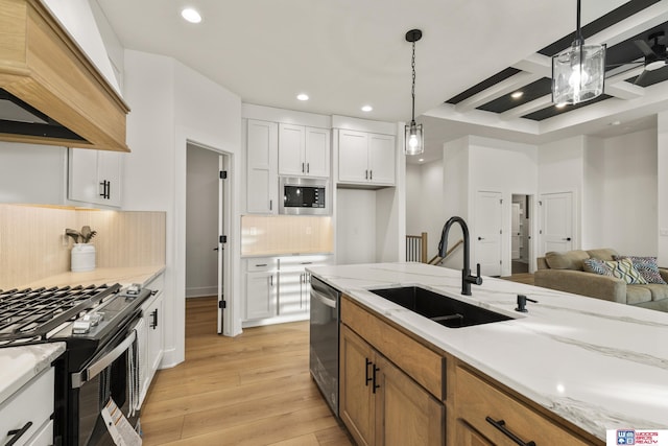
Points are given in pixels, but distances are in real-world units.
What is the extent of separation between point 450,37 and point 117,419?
11.0 feet

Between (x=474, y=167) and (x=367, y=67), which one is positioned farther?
(x=474, y=167)

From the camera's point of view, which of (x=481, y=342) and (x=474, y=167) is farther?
(x=474, y=167)

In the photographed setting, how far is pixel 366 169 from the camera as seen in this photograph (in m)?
4.33

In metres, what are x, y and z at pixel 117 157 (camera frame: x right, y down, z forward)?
(-1.82, -0.55, 2.43)

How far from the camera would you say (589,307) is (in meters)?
1.28

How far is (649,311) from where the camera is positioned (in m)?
1.20

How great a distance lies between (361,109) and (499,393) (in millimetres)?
3816

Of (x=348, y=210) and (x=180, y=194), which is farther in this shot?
(x=348, y=210)

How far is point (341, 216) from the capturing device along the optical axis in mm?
4871

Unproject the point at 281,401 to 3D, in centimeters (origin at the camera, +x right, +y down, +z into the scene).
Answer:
(-39, 134, 217)

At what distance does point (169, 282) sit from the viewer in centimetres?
271

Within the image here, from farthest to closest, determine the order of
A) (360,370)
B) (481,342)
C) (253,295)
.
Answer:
(253,295)
(360,370)
(481,342)

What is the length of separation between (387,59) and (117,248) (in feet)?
10.1

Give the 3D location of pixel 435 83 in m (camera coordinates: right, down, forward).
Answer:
(1.17, -1.60, 3.32)

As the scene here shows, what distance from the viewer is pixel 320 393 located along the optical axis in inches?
90.0

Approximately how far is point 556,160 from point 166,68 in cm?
747

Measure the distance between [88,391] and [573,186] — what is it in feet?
25.9

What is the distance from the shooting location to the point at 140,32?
2.40m

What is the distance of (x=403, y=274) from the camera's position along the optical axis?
6.98 ft

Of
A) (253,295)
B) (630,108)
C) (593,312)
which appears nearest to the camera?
(593,312)

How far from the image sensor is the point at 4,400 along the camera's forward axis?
2.43 feet

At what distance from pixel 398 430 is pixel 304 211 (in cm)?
308
